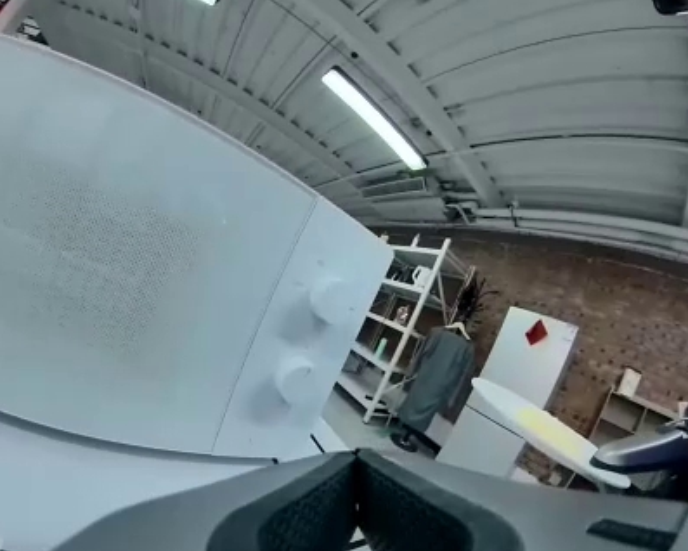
distance between the surface at (583,239) and the surface at (278,395) (m):
2.88
farther from viewpoint the surface at (579,295) vs the surface at (278,395):
surface at (579,295)
the surface at (165,340) distance from lens (m):
0.16
